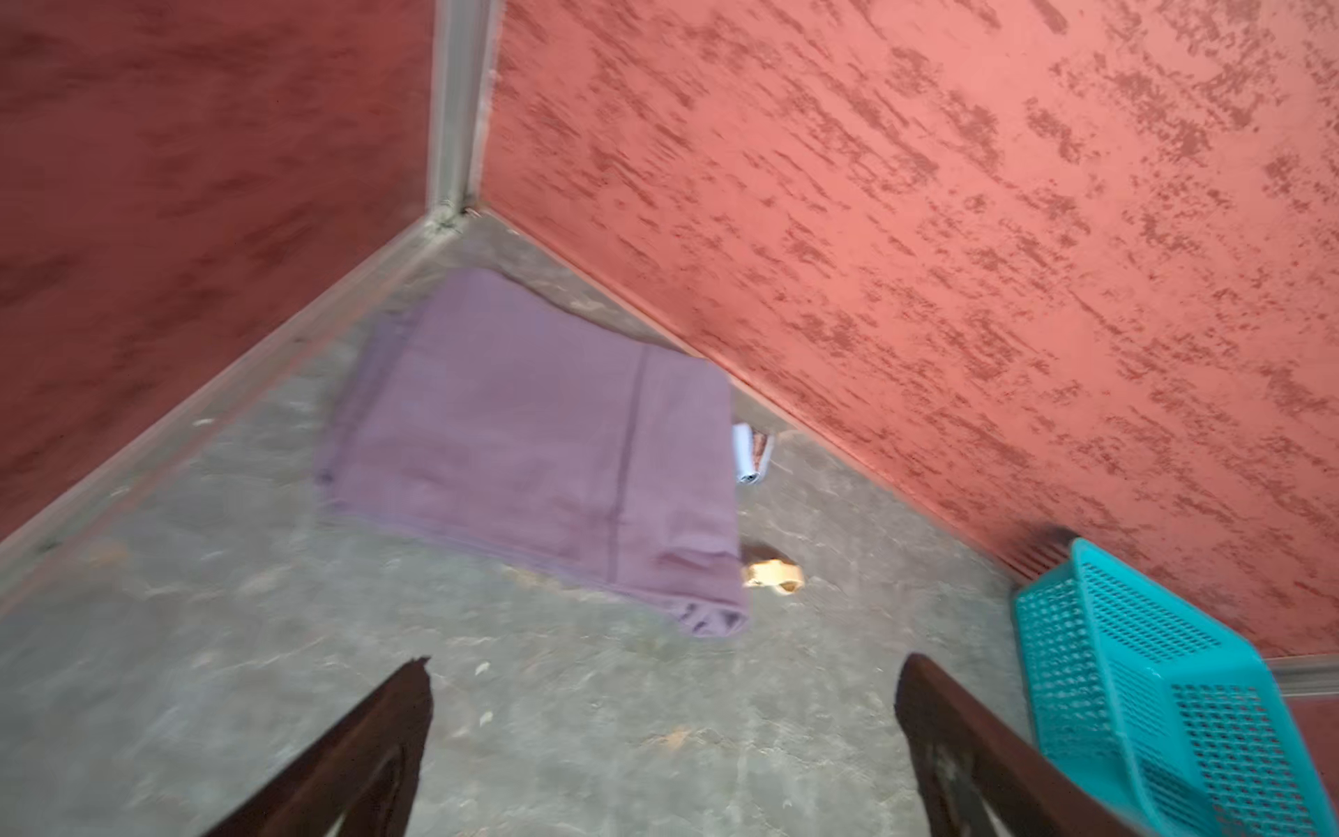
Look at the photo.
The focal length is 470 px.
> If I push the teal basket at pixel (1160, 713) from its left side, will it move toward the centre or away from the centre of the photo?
away from the centre
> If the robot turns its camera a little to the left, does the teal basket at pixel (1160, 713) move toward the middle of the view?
no
